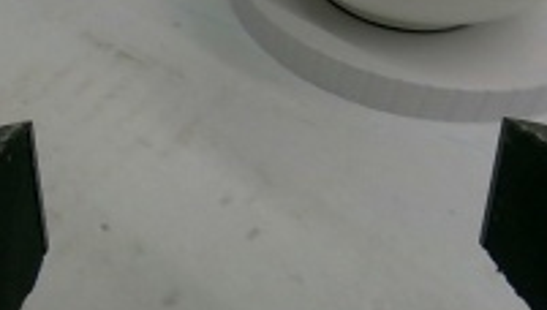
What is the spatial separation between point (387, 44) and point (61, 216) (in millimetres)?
129

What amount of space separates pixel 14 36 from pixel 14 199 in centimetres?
15.7

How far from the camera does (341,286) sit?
0.546 ft

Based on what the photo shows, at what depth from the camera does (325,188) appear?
19.0 centimetres

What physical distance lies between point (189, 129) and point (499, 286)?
10.8 centimetres

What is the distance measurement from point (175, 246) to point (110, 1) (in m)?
0.127

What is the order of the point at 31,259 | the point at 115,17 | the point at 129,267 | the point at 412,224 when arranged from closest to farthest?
the point at 31,259, the point at 129,267, the point at 412,224, the point at 115,17

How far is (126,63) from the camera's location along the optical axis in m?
0.222

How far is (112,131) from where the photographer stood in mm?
198

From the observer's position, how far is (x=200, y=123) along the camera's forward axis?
0.671 feet

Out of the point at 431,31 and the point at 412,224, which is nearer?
the point at 412,224

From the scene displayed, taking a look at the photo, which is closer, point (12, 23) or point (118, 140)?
point (118, 140)

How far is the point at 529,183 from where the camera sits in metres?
0.099

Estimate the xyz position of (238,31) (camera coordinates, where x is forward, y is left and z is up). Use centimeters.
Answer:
(24.2, 1.5, 5.0)

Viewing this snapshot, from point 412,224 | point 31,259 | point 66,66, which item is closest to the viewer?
point 31,259

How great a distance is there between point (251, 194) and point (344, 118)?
4.9 centimetres

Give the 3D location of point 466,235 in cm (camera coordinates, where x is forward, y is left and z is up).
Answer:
(18.3, -5.8, -2.4)

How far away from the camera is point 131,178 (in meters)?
0.186

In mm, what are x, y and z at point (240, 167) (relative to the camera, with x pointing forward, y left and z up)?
(193, 11, -4)

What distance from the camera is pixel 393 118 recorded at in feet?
0.707

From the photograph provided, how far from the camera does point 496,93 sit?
0.694 feet

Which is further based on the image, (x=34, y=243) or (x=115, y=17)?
(x=115, y=17)

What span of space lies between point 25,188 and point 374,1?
14.3 cm
